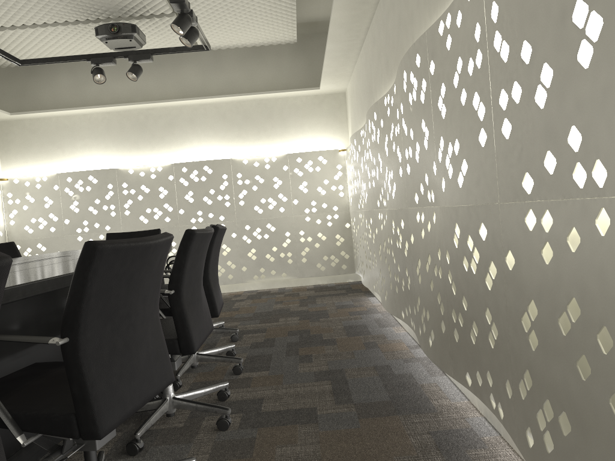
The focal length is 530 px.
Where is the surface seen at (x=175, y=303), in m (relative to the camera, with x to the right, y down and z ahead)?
(-0.47, 0.26, 1.88)

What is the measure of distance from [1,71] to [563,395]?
6195 mm

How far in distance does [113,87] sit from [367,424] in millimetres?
4884

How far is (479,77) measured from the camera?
57.4 inches

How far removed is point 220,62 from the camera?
18.5 ft

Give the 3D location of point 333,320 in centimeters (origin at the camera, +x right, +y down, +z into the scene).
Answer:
(18, 64, 377)

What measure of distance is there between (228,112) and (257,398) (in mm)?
3955

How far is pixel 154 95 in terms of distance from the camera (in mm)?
5633

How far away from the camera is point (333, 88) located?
544 centimetres

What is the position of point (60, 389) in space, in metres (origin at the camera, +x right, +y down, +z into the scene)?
(-0.62, 0.40, 1.34)

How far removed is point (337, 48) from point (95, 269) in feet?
11.0

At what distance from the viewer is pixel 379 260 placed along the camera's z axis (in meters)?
3.68

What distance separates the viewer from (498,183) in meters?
1.39

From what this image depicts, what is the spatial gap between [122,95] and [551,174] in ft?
17.4

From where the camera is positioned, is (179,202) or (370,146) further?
(179,202)

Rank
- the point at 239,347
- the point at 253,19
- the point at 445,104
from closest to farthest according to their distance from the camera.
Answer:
1. the point at 445,104
2. the point at 239,347
3. the point at 253,19

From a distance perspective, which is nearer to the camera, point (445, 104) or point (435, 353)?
point (445, 104)

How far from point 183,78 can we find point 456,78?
4.32 meters

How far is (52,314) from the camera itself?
2025 mm

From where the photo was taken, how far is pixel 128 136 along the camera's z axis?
5.65 meters

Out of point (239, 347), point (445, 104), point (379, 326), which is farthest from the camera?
point (379, 326)

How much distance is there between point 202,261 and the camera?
205 centimetres

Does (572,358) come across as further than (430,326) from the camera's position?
No
